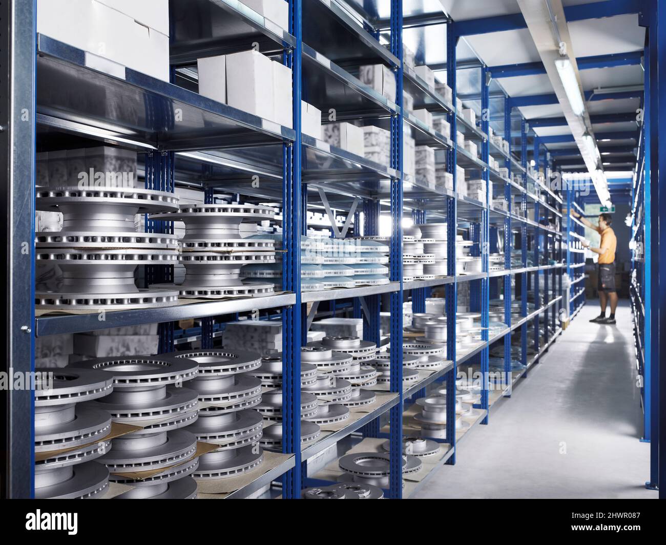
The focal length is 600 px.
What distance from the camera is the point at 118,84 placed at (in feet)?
5.58

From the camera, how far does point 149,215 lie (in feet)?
8.83

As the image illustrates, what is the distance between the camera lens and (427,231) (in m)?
5.07

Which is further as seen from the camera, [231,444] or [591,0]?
[591,0]

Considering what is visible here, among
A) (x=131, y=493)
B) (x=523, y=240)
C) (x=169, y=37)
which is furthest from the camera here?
(x=523, y=240)

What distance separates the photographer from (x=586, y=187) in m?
18.2

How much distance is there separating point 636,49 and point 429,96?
3566mm

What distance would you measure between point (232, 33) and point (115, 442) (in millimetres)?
1606

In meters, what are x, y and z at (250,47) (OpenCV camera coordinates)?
(-0.35, -0.94, 2.54)

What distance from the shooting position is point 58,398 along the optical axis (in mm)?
1629

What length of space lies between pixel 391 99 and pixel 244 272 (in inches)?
65.8

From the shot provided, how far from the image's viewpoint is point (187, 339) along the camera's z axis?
573 centimetres

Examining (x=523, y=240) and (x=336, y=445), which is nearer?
(x=336, y=445)

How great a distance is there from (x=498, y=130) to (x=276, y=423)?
768 cm

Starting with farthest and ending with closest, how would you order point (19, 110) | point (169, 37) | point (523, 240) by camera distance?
1. point (523, 240)
2. point (169, 37)
3. point (19, 110)

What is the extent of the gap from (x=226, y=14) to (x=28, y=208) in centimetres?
126

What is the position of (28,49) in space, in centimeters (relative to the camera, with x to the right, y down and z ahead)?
(-65, -48, 129)

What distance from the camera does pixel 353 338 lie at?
3775mm

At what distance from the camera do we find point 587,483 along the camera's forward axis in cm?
427

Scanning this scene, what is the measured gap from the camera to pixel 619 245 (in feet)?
80.4

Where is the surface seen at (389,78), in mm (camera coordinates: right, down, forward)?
(335, -1158, 3604)

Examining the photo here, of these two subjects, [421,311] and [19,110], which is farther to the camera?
[421,311]

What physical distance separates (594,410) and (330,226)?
4.58m
